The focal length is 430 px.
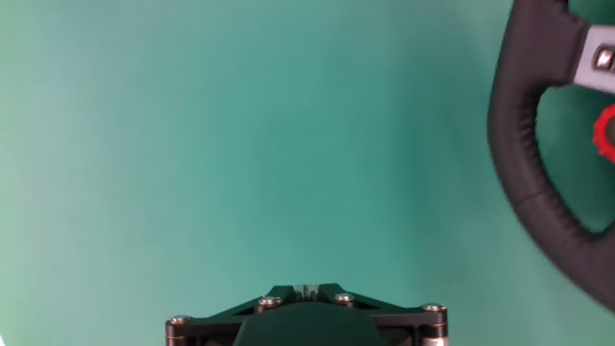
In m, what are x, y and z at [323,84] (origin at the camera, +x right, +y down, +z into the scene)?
(0.012, -0.092, 0.418)

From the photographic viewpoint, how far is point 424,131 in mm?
400

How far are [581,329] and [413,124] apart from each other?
0.236 m

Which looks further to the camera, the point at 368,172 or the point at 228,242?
the point at 228,242

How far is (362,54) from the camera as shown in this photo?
15.97 inches

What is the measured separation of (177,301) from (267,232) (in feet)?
0.449

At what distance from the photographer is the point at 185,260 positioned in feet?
1.566

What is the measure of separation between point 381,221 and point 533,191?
0.156 meters

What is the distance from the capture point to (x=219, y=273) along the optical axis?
18.48 inches

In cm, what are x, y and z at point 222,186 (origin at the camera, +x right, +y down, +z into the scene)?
(-9.3, 0.8, 45.6)

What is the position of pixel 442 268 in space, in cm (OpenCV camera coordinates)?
(12.4, 8.5, 41.3)

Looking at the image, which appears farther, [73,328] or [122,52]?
[73,328]

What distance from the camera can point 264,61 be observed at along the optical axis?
43.0 cm

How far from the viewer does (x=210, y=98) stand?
448mm

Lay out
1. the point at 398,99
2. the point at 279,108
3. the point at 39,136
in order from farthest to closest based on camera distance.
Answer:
1. the point at 39,136
2. the point at 279,108
3. the point at 398,99

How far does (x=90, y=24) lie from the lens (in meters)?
0.473

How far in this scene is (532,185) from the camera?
292mm

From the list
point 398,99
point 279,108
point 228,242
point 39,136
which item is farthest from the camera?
point 39,136

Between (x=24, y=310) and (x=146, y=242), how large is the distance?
0.201m

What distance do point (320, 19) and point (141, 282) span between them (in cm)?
34.4

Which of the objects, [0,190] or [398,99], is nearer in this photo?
[398,99]

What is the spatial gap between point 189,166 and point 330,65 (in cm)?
18.2

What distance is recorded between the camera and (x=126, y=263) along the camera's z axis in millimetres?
496
